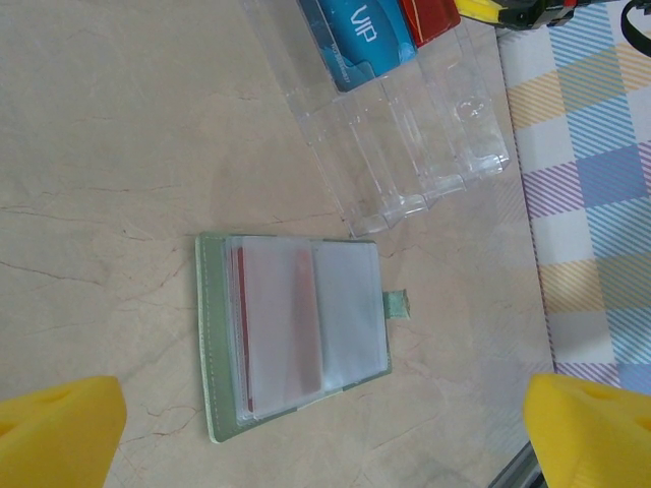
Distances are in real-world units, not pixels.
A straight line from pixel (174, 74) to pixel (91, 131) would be 6.1 centimeters long.
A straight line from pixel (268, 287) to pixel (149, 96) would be 11.8 centimeters long.
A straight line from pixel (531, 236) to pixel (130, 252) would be 67.2 centimeters long.
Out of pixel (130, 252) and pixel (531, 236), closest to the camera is pixel (130, 252).
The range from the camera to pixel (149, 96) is 20.3 centimeters.
